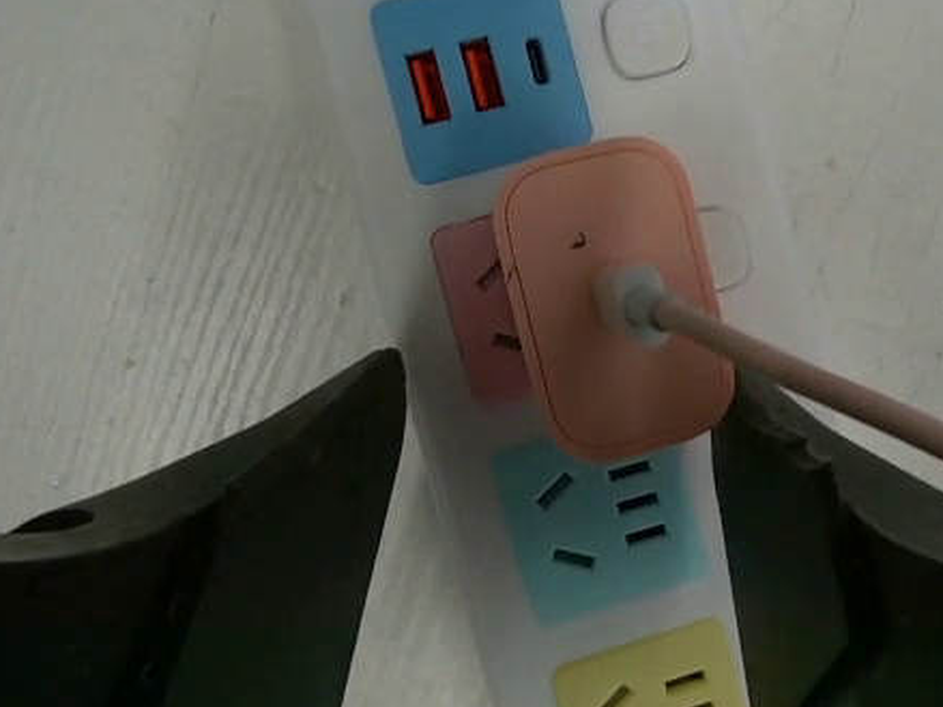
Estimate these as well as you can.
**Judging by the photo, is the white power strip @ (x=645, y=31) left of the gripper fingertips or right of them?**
right

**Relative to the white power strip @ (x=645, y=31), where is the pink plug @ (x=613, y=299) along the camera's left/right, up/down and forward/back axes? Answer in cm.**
0.7 centimetres left, 4.8 centimetres down, 4.5 centimetres back

